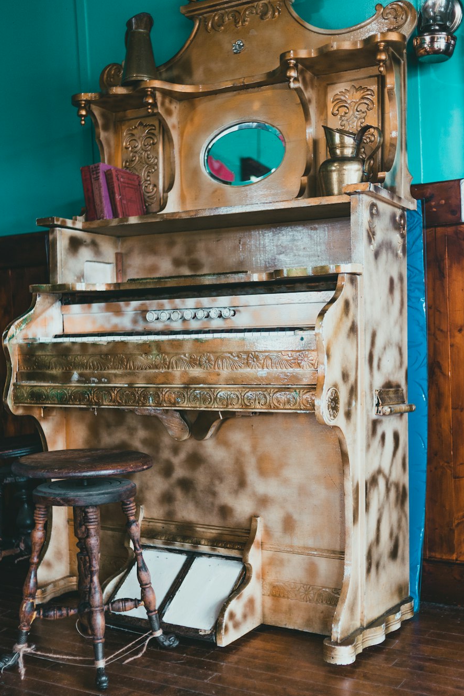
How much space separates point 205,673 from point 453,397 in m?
1.43

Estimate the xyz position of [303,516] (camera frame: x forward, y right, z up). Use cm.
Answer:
(286, 27, -63)

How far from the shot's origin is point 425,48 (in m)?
3.00

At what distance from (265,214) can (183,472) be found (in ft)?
3.54

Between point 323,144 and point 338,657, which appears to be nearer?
point 338,657

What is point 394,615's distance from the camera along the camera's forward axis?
2.80 metres

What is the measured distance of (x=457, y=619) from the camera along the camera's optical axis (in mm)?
2926

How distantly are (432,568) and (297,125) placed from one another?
187 centimetres

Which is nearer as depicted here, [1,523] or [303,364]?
[303,364]

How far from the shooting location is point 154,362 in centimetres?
269

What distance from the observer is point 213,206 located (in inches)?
130

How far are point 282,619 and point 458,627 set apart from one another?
0.65 metres

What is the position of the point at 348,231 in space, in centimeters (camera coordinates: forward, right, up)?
(300, 45, 45)

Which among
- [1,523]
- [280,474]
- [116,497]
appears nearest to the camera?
[116,497]

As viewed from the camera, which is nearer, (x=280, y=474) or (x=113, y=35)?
(x=280, y=474)

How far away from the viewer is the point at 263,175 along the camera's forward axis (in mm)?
3207

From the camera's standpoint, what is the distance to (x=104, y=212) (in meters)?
3.28

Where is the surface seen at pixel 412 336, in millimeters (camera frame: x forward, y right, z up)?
(3075, 718, 45)

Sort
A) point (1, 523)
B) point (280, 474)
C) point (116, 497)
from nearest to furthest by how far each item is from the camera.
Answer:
1. point (116, 497)
2. point (280, 474)
3. point (1, 523)

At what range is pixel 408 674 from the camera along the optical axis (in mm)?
2442

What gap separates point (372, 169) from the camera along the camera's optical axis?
9.83ft

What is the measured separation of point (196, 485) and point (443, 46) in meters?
1.96

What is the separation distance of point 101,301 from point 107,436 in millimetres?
587
